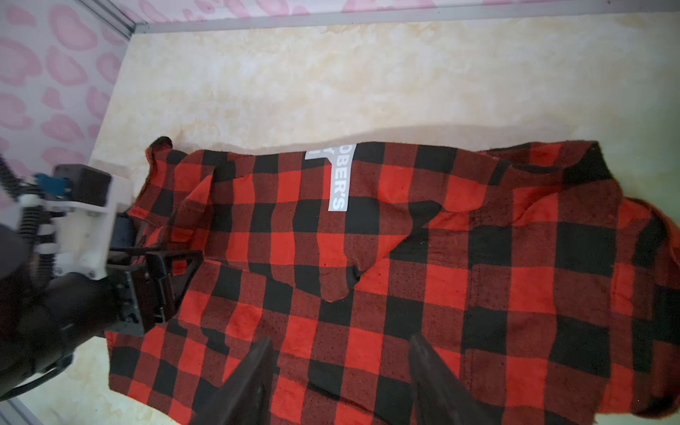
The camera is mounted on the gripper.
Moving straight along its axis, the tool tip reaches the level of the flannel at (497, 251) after 0.131 m.
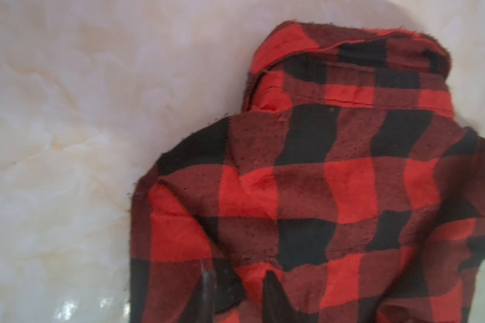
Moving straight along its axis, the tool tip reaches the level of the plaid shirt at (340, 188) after 0.074 m.
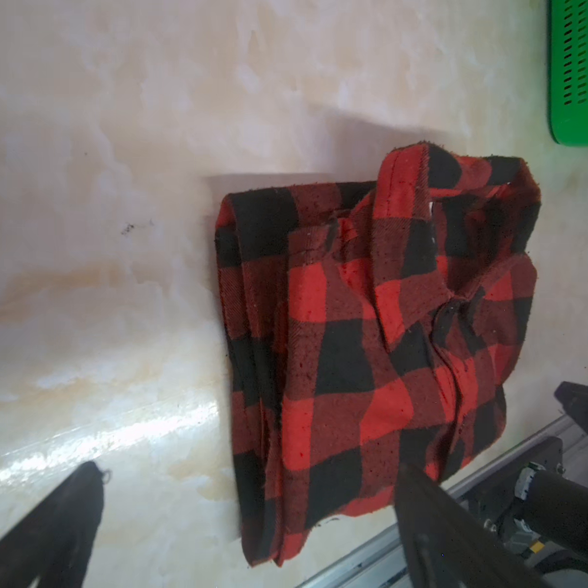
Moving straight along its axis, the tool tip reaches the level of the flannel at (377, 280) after 0.109 m.
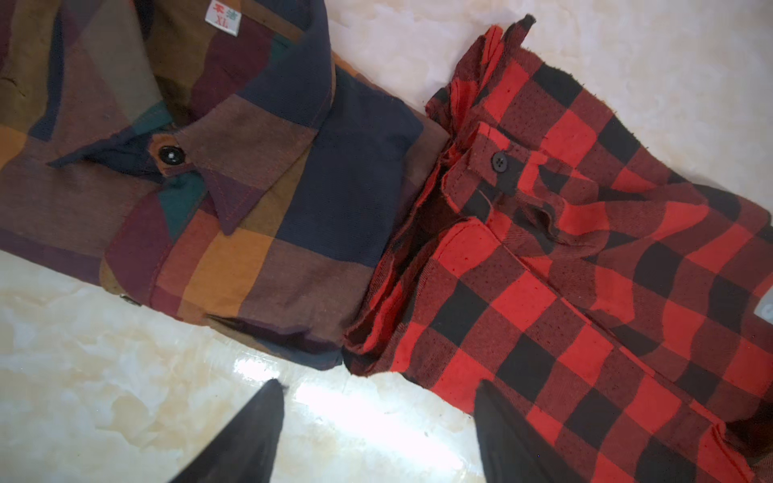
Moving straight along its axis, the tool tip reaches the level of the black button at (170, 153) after 0.104 m.
